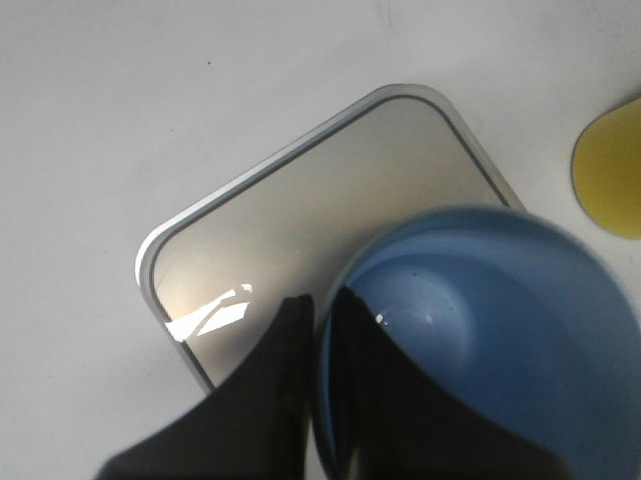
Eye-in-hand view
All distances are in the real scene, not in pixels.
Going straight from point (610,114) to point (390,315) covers fourteen centimetres.
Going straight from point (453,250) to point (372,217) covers three centimetres.
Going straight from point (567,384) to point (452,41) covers sixteen centimetres.
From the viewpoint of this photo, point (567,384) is fifteen centimetres away.
